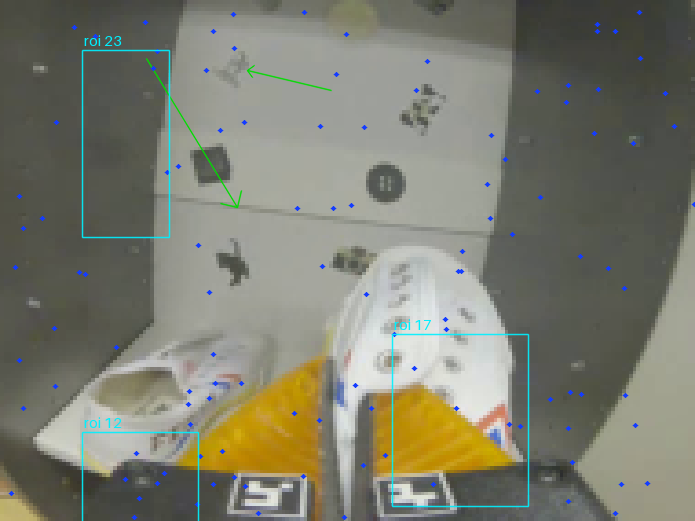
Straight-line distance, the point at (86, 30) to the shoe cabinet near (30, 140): 10.0 centimetres.
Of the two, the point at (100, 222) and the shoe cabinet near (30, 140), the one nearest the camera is the shoe cabinet near (30, 140).
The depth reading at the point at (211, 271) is 43.6 centimetres.
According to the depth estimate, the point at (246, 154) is 40.2 centimetres from the camera.
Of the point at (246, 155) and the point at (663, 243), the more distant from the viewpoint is the point at (246, 155).
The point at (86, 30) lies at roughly 21.7 centimetres from the camera.
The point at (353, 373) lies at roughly 13.6 centimetres from the camera.
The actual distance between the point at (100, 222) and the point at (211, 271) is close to 14.6 centimetres.
